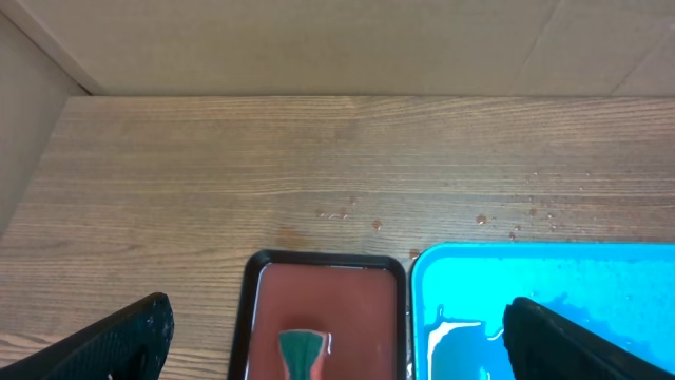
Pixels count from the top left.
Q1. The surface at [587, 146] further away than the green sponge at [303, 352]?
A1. yes

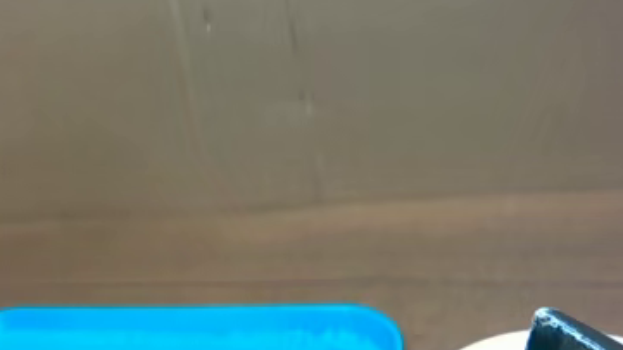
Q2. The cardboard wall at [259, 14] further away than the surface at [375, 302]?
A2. yes

